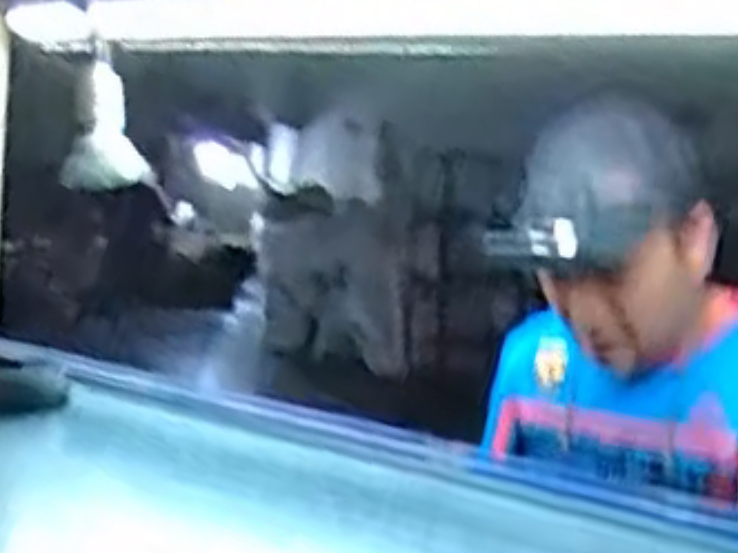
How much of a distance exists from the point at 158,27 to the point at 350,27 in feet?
0.909

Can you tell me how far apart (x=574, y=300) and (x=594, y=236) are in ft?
0.451

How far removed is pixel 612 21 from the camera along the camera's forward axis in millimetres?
1059

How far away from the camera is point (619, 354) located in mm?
1397

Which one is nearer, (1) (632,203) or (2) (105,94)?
(1) (632,203)

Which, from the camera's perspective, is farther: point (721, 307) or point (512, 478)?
point (721, 307)

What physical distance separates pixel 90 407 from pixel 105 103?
0.464 m

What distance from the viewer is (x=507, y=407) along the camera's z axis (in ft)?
5.003

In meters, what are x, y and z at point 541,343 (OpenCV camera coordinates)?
(0.189, 0.073, 1.474)

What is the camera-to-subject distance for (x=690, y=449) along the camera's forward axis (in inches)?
53.68

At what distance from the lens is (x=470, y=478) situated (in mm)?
867

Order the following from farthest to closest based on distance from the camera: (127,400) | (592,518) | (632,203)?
1. (632,203)
2. (127,400)
3. (592,518)

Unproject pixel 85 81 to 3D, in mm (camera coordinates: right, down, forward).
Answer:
(-286, -199, 1389)

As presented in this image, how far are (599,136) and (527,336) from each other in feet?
0.865

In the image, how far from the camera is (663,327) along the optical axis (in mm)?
1399

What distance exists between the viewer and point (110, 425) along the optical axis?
1051 millimetres

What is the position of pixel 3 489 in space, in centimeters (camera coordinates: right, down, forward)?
(-24.2, 14.2, 92.5)

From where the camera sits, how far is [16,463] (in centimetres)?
94.7

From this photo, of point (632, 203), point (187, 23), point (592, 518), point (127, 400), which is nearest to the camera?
point (592, 518)

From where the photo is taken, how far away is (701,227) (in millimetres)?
1356

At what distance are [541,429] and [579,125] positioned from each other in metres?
0.354

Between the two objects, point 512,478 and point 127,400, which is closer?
point 512,478

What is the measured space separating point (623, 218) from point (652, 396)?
21.6 centimetres
